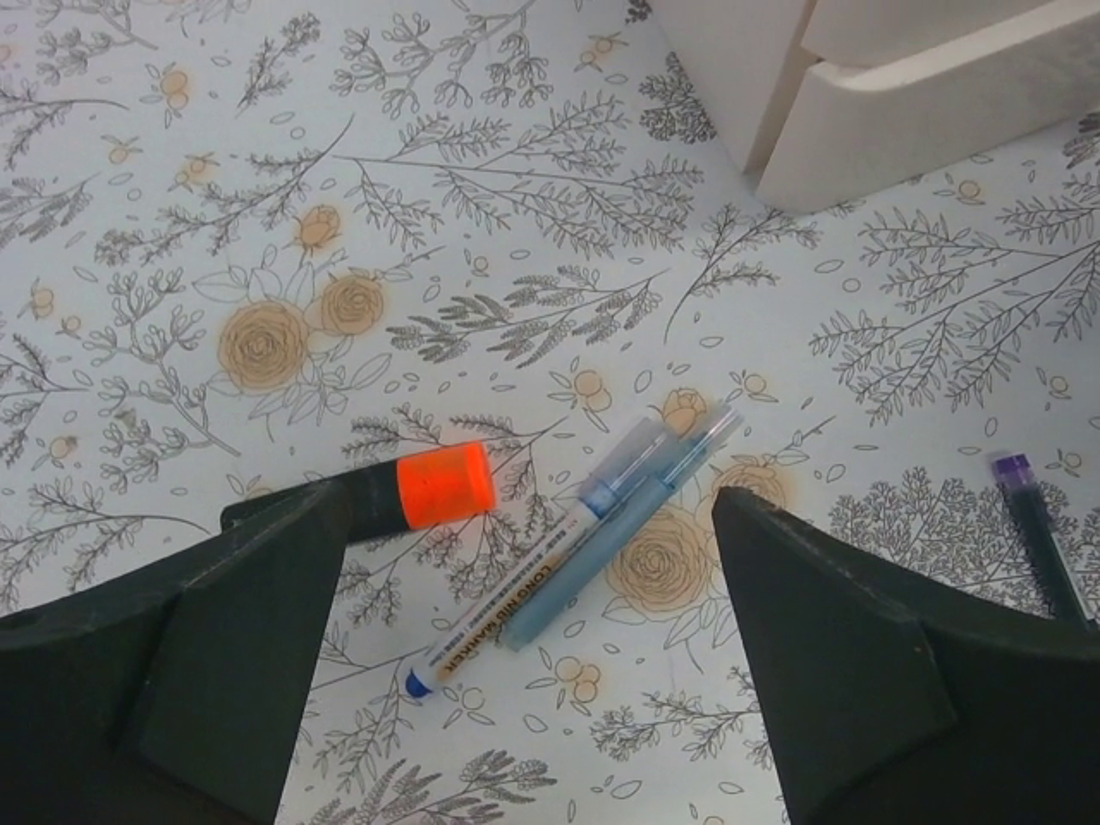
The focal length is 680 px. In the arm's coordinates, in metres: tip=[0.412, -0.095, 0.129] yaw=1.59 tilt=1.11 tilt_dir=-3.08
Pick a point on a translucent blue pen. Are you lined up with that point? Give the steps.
Translucent blue pen: pixel (659, 488)
Where the gripper would land if lowered straight down: (554, 530)
Gap right in the picture ≈ 0.038 m
Gap up in the picture ≈ 0.015 m
Picture right, in the arm's axes = (cos(yaw), sin(yaw)) = (cos(1.59), sin(1.59)) = (-0.019, 1.000)
Picture up, in the arm's axes = (-sin(yaw), cos(yaw)) = (-1.000, -0.019)
Move = gap right · picture right + gap up · picture up = 0.038 · (-0.019, 1.000) + 0.015 · (-1.000, -0.019) = (-0.016, 0.038) m
Target = tip + move = (0.412, -0.095) + (-0.016, 0.038) = (0.396, -0.057) m
Distance to move = √((-0.016)² + 0.038²) = 0.041 m
Lined up (within 0.02 m)? 0.041 ≥ 0.02, so no
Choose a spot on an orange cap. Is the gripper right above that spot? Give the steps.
Orange cap: pixel (444, 485)
Where the gripper would land if lowered straight down: (554, 530)
Gap right in the picture ≈ -0.040 m
Gap up in the picture ≈ 0.017 m
Picture right, in the arm's axes = (cos(yaw), sin(yaw)) = (cos(1.59), sin(1.59)) = (-0.019, 1.000)
Picture up, in the arm's axes = (-sin(yaw), cos(yaw)) = (-1.000, -0.019)
Move = gap right · picture right + gap up · picture up = -0.040 · (-0.019, 1.000) + 0.017 · (-1.000, -0.019) = (-0.016, -0.040) m
Target = tip + move = (0.412, -0.095) + (-0.016, -0.040) = (0.396, -0.135) m
Distance to move = √((-0.016)² + (-0.040)²) = 0.043 m
Lined up (within 0.02 m)? 0.043 ≥ 0.02, so no
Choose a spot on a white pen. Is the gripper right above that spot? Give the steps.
White pen: pixel (650, 439)
Where the gripper would land if lowered straight down: (554, 530)
Gap right in the picture ≈ 0.036 m
Gap up in the picture ≈ 0.034 m
Picture right, in the arm's axes = (cos(yaw), sin(yaw)) = (cos(1.59), sin(1.59)) = (-0.019, 1.000)
Picture up, in the arm's axes = (-sin(yaw), cos(yaw)) = (-1.000, -0.019)
Move = gap right · picture right + gap up · picture up = 0.036 · (-0.019, 1.000) + 0.034 · (-1.000, -0.019) = (-0.035, 0.035) m
Target = tip + move = (0.412, -0.095) + (-0.035, 0.035) = (0.377, -0.060) m
Distance to move = √((-0.035)² + 0.035²) = 0.049 m
Lined up (within 0.02 m)? 0.049 ≥ 0.02, so no
